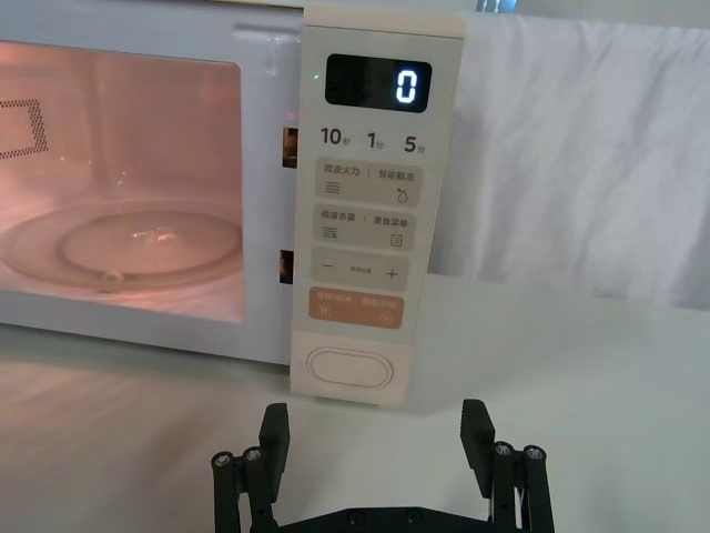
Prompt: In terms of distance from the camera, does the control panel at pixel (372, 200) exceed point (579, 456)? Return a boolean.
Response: False

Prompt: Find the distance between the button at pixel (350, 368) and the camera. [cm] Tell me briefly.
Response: The button at pixel (350, 368) sits 29.2 cm from the camera.

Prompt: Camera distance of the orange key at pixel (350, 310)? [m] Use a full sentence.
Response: The orange key at pixel (350, 310) has a depth from the camera of 0.274 m.

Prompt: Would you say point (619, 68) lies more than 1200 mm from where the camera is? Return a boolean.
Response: False

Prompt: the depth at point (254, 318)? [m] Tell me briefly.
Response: Point (254, 318) appears at a camera distance of 0.312 m.

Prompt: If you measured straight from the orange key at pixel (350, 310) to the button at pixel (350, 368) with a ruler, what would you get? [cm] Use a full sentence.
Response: The distance separating the orange key at pixel (350, 310) and the button at pixel (350, 368) is roughly 4.4 cm.

